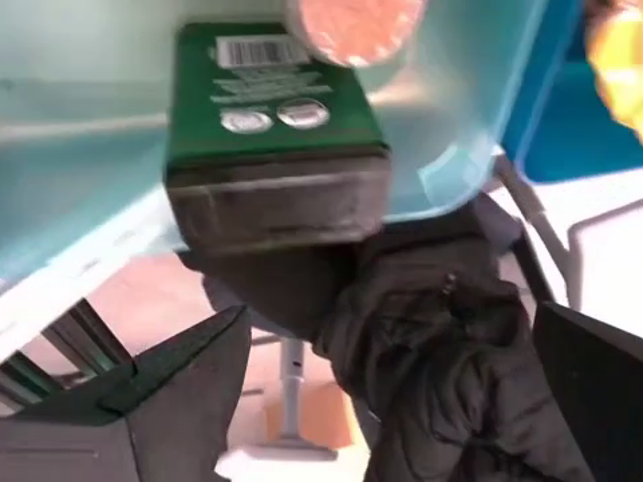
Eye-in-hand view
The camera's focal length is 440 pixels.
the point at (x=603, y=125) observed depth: 16.5 centimeters
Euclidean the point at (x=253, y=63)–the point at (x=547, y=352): 11.2 centimeters
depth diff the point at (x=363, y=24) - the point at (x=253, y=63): -2.1 centimeters
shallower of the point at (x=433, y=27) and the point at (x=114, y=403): The point at (x=114, y=403)
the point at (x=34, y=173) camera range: 16.3 centimeters
